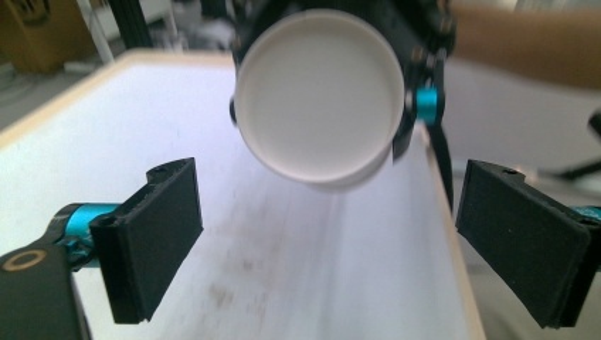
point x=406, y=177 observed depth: 13.0 in
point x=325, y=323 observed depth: 8.3 in
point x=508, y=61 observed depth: 10.9 in
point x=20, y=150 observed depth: 14.5 in
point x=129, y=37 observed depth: 47.7 in
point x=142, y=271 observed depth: 2.7 in
